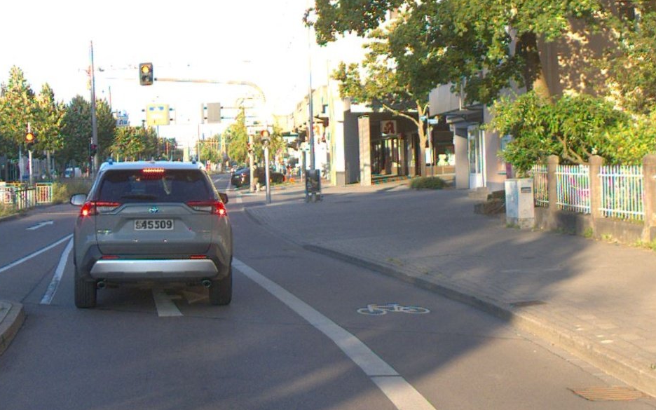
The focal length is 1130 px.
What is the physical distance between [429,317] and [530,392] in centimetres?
400

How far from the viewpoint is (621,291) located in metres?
12.5

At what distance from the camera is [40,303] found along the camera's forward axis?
1349 cm

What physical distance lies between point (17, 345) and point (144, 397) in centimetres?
291

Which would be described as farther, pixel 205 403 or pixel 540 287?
pixel 540 287

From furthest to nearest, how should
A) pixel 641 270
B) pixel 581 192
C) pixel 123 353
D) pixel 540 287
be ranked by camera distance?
pixel 581 192 → pixel 641 270 → pixel 540 287 → pixel 123 353

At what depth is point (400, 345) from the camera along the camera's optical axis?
33.5 feet

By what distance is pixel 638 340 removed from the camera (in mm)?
9545

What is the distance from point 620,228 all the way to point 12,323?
11024mm

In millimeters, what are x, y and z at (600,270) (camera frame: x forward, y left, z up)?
(14571, -3404, -784)

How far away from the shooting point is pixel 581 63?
32760mm

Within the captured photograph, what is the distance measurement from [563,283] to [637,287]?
1.03 meters

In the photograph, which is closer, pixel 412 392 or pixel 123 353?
pixel 412 392

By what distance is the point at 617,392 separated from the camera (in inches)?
323

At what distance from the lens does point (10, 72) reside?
189 ft

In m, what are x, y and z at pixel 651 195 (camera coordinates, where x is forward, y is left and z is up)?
(17.81, -4.94, 0.15)

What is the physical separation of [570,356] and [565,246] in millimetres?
8776

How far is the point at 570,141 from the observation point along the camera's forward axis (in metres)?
23.1

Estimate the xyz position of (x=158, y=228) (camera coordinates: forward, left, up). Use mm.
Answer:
(12197, 1838, -242)

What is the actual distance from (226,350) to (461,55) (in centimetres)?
1832

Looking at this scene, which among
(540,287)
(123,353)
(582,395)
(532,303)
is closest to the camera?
(582,395)

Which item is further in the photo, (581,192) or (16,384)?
(581,192)

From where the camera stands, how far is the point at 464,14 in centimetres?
2495
